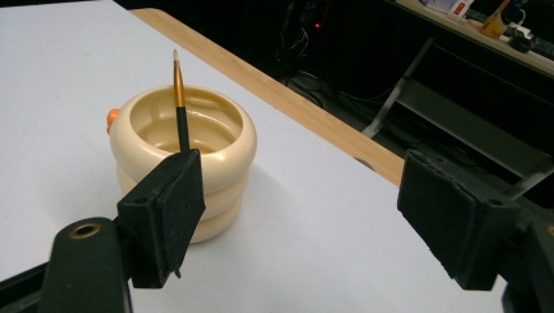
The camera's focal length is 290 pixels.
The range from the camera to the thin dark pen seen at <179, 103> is 22 cm.
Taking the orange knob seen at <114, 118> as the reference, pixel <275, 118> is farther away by 21 cm.
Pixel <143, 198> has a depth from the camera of 7 cm.
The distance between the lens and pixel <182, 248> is 8 cm.
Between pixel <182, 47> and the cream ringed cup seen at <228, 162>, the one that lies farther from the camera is pixel <182, 47>.
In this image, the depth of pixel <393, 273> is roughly 27 cm.
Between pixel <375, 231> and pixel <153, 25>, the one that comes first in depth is pixel <375, 231>.
